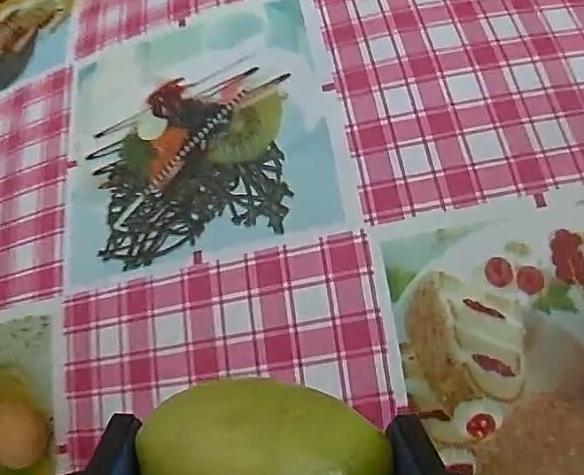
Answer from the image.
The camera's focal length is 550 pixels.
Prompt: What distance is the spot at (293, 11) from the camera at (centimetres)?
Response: 22.8 centimetres

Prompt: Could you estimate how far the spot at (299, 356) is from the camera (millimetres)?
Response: 174 millimetres

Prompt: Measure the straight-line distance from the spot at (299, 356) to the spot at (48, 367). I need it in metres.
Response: 0.103 metres

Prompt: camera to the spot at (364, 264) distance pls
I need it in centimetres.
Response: 17.9 centimetres

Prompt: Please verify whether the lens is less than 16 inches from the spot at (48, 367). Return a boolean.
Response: true

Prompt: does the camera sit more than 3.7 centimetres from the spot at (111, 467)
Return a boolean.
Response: true

